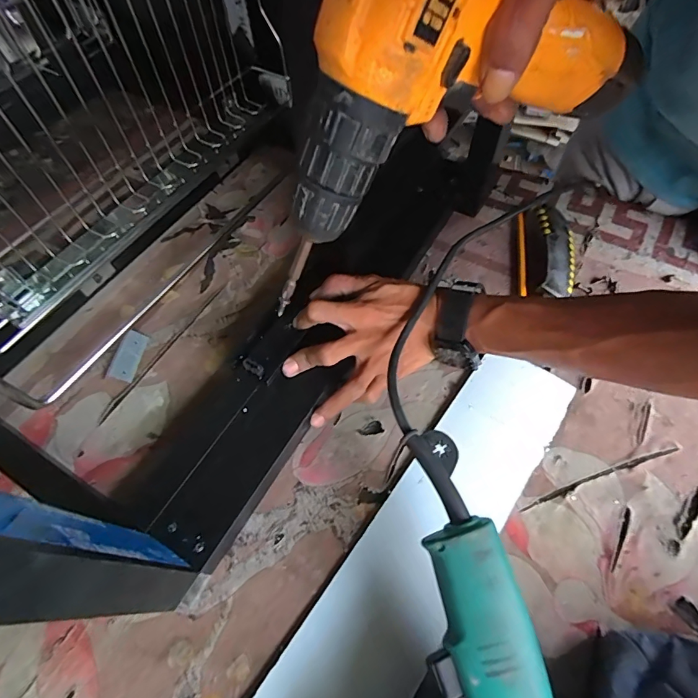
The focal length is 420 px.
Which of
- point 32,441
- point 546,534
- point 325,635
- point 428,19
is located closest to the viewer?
point 428,19

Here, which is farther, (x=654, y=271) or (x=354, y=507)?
(x=654, y=271)

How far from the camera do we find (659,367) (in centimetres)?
24.5

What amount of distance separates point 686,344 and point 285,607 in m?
0.298

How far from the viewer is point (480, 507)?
319 mm

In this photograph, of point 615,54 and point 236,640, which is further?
point 236,640

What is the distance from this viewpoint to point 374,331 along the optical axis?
346mm

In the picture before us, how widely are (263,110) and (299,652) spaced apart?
556 millimetres

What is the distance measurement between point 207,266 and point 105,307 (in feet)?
0.357

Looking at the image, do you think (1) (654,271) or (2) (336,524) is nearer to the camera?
(2) (336,524)

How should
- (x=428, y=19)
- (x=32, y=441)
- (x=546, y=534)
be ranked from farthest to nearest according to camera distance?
(x=32, y=441) → (x=546, y=534) → (x=428, y=19)

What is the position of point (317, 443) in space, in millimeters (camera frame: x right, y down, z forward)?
(-26, 79, 349)

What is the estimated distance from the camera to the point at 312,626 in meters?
0.280

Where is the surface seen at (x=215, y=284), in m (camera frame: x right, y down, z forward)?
(-0.139, -0.067, 0.436)

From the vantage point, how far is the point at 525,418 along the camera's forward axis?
35.5 cm

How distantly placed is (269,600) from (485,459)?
191 mm

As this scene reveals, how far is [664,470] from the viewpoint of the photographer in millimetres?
330

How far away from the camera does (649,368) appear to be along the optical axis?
25.1 cm

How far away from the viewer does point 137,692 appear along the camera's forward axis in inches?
10.52

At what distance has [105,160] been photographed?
0.545m

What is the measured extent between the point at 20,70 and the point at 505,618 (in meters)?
0.812

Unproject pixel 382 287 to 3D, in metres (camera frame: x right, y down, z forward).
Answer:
(0.029, -0.052, 0.356)

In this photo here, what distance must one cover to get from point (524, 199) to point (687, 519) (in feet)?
1.158
